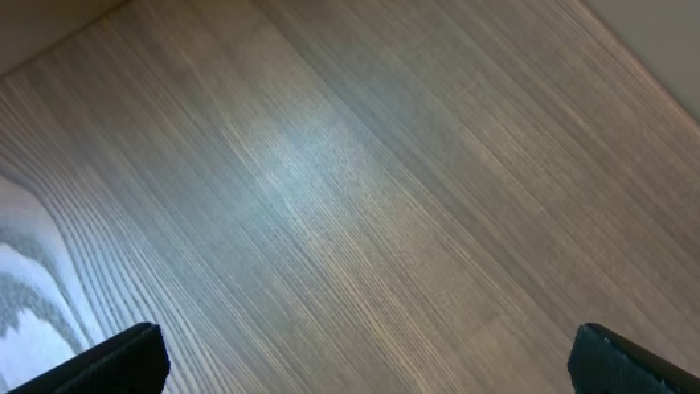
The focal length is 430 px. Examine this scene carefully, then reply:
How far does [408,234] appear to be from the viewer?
0.397 m

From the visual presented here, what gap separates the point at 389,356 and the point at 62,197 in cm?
33.6

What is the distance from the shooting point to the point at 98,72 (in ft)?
1.443

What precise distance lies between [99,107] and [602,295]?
0.512 metres

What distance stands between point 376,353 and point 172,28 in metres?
0.380

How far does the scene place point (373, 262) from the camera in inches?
15.47

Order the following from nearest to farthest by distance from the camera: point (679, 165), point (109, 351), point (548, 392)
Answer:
1. point (109, 351)
2. point (548, 392)
3. point (679, 165)

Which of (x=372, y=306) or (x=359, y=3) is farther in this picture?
(x=359, y=3)

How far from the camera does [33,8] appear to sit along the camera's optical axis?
15.85 inches

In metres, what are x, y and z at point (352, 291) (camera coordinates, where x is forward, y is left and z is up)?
(0.388, -0.003, -0.085)

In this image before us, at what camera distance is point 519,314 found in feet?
1.245

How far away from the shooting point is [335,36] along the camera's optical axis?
44.3 centimetres

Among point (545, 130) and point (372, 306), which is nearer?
point (372, 306)

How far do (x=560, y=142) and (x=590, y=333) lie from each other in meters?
0.373

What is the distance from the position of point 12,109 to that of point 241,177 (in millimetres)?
238

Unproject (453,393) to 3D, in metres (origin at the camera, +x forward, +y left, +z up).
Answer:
(0.368, -0.090, -0.170)

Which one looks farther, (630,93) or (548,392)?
(630,93)

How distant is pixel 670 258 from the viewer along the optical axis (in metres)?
0.386

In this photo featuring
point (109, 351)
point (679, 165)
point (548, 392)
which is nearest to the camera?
point (109, 351)

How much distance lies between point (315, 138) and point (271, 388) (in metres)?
0.229

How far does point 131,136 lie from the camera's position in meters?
0.425

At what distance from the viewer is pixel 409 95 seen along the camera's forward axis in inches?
16.81

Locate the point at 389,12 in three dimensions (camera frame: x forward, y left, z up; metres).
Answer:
(0.448, -0.042, 0.194)
